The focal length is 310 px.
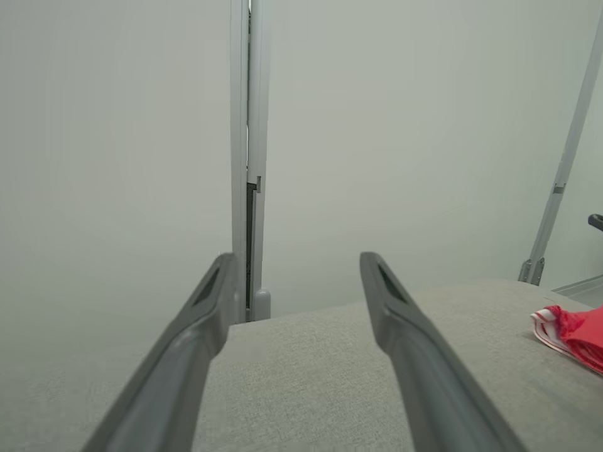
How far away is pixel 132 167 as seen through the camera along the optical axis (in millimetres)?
539

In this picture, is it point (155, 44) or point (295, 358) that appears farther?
point (155, 44)

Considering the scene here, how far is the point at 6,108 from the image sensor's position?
450 mm

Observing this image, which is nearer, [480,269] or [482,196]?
[482,196]

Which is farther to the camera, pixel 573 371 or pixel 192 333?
pixel 573 371

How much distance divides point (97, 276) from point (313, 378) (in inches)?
18.87

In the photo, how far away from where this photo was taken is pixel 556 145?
0.947 metres

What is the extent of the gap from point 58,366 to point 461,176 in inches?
35.80

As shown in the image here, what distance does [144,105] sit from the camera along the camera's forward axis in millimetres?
520

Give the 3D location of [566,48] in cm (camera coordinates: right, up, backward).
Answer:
(75.6, 50.9, -84.5)

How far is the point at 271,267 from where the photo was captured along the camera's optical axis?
27.64 inches

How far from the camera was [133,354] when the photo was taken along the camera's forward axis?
318 mm

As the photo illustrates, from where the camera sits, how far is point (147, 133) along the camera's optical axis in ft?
1.749

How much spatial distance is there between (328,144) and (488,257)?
0.692 metres

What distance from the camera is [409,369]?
6.8 cm

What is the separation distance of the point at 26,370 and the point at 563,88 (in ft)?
4.352

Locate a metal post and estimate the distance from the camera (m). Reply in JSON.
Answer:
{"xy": [247, 157], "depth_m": 0.617}

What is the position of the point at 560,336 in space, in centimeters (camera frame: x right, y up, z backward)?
(30.9, -13.1, -34.4)
